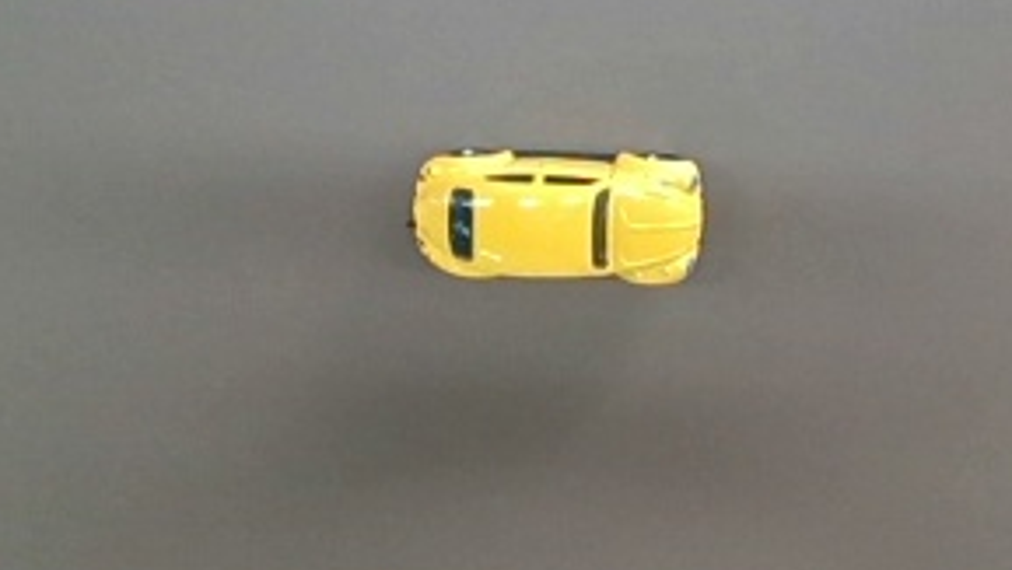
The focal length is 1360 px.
Lengthwise, the yellow beetle car comes in at around 10.0 centimetres.
A gripper closing on the yellow beetle car needs an opening of about 4.3 centimetres.
The picture puts the yellow beetle car at a depth of 46.4 centimetres.
